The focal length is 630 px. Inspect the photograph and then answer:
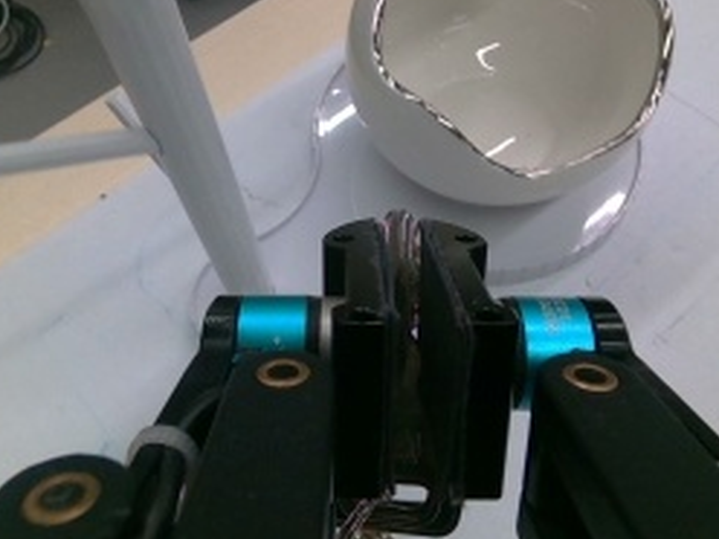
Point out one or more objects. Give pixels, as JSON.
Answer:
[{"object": "thin chain", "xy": [398, 256]}]

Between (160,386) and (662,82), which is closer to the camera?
(662,82)

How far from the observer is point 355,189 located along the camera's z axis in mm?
312

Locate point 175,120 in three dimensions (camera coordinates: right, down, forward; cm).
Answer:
(-4.9, -4.0, 16.4)

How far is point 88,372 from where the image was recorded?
0.940 feet

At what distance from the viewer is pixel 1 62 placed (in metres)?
1.280

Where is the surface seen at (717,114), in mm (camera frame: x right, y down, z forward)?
(195, -85, 345)

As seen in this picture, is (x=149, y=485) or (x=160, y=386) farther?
(x=160, y=386)

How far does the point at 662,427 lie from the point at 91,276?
0.963ft

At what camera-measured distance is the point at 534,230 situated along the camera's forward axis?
0.984ft

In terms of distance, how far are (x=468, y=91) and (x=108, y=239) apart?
20.1 centimetres

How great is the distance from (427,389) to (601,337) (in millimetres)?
26

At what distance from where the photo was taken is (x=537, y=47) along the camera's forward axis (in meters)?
0.309

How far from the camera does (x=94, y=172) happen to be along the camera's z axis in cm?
35.5

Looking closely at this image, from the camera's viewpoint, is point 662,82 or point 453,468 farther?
point 662,82

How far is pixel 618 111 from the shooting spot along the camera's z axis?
278 mm

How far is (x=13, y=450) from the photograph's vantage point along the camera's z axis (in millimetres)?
271

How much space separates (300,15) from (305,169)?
14.3 centimetres
